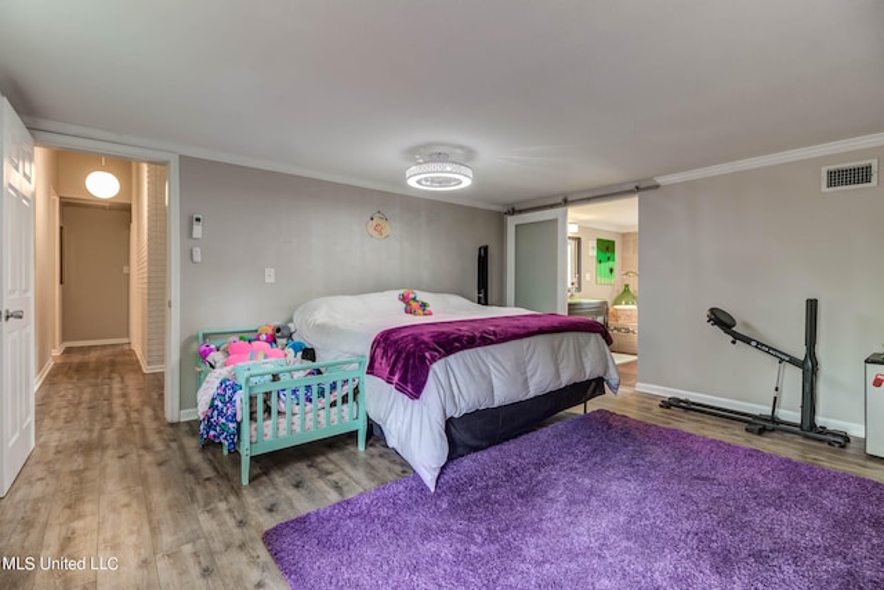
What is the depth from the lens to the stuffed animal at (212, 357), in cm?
304.3
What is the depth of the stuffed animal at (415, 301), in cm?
398.0
